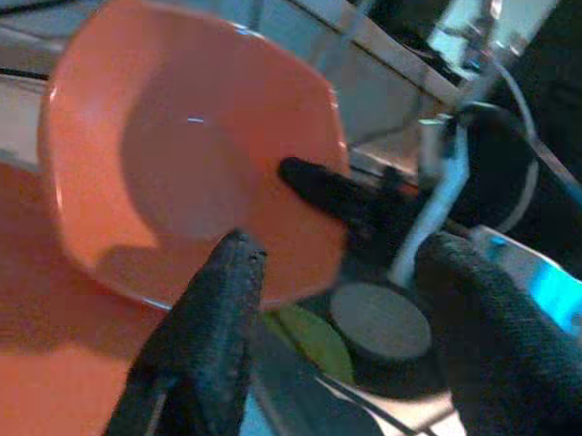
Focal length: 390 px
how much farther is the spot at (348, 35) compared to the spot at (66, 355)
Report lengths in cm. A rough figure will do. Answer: 36 cm
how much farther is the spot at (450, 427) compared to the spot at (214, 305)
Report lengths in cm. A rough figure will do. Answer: 22 cm
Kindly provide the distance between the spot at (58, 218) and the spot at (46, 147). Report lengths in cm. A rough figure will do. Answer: 3 cm
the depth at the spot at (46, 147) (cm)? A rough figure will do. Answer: 16 cm
